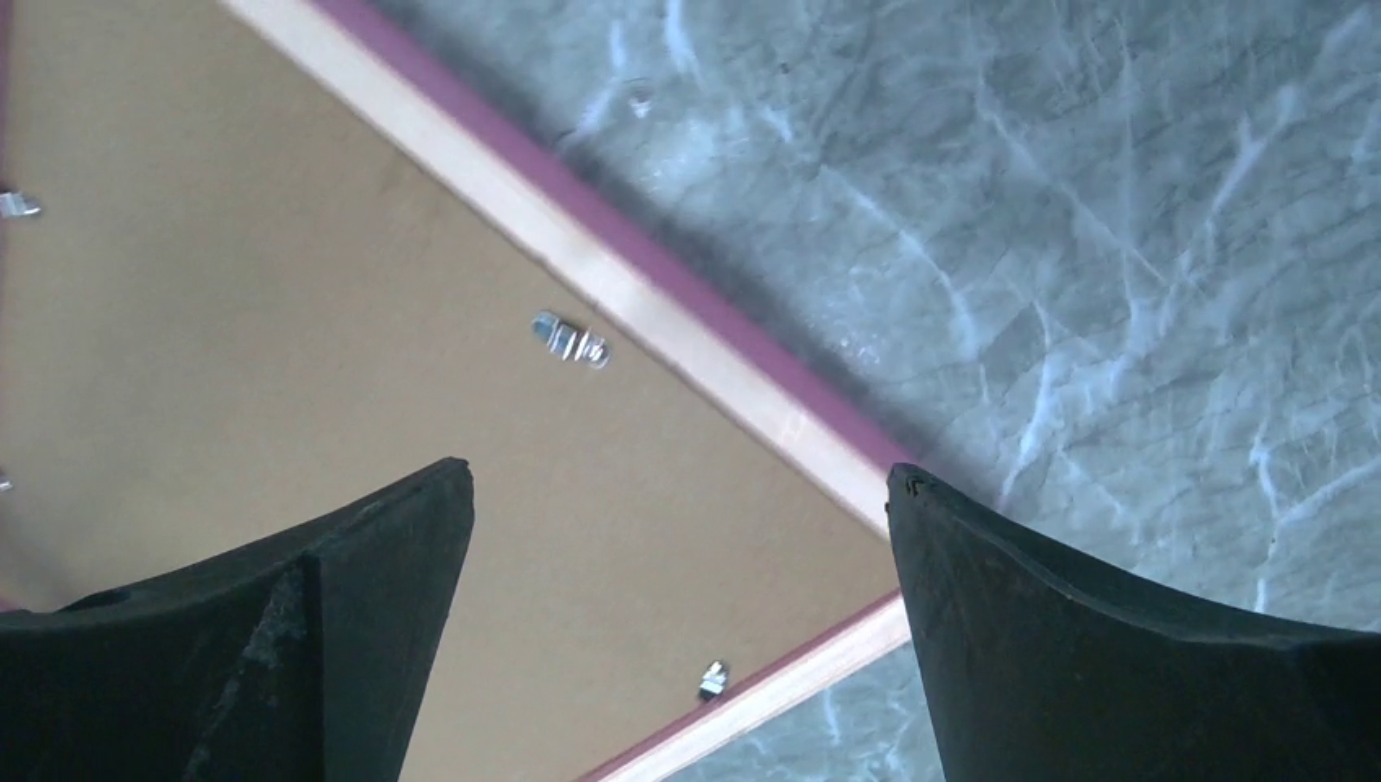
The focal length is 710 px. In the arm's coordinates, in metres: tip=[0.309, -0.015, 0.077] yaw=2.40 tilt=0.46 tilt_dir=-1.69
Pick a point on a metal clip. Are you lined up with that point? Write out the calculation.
Metal clip: at (577, 346)
Spot straight below the gripper: (739, 361)
Error right in the picture ≈ -0.054 m
Error up in the picture ≈ -0.006 m (measured parallel to the ground, though from here the point appears above the landing spot)
Picture right, in the arm's axes = (cos(yaw), sin(yaw)) = (cos(2.40), sin(2.40)) = (-0.737, 0.675)
Picture up, in the arm's axes = (-sin(yaw), cos(yaw)) = (-0.675, -0.737)
Move = error right × picture right + error up × picture up = -0.054 × (-0.737, 0.675) + (-0.006) × (-0.675, -0.737) = (0.044, -0.032) m
New position = tip + move = (0.309, -0.015) + (0.044, -0.032) = (0.353, -0.047) m
Distance to move = √(0.044² + (-0.032)²) = 0.054 m
Lined up (within 0.02 m)? 0.054 ≥ 0.02, so no
